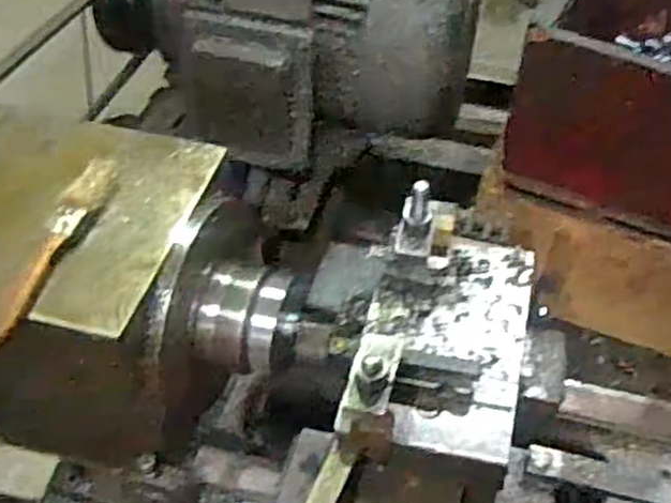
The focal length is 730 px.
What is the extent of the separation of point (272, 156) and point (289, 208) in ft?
0.192

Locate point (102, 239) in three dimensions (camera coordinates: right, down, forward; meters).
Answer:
(-0.138, -0.008, 0.456)

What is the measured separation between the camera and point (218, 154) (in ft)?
1.625

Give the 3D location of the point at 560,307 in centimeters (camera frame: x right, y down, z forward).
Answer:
(22.9, 5.7, 72.5)

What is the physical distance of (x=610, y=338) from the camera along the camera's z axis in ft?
2.378

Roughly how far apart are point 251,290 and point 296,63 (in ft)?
0.778

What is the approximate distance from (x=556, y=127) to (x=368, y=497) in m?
0.325

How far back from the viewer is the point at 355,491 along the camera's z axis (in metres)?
0.486

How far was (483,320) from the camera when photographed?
52.3 centimetres

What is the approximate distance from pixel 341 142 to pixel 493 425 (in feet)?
1.249

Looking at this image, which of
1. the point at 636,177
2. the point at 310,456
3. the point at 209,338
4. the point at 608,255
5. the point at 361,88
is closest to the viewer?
the point at 209,338

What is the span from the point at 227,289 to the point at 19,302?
4.68 inches

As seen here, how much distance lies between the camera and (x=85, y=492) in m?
0.662

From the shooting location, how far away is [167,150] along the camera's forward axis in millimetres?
496

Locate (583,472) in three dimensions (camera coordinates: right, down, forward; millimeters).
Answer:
(171, 152, 491)

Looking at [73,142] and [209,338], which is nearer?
[209,338]

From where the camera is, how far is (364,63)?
2.279ft

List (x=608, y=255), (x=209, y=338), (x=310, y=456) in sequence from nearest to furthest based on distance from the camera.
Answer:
1. (x=209, y=338)
2. (x=310, y=456)
3. (x=608, y=255)

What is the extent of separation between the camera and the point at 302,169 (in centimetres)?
73.9

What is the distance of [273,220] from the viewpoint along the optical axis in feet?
2.465

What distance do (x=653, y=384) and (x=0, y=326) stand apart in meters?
0.591

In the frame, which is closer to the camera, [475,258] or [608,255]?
[475,258]

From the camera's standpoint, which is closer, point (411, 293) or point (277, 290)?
point (277, 290)
